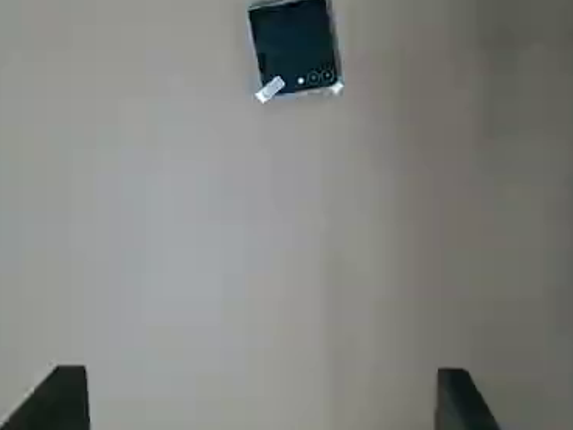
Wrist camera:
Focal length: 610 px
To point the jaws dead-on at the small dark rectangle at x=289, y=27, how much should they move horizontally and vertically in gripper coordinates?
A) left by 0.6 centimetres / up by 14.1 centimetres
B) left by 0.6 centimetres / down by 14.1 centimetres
A) left by 0.6 centimetres / up by 14.1 centimetres
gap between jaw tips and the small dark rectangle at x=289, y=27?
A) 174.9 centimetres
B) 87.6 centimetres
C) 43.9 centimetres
C) 43.9 centimetres
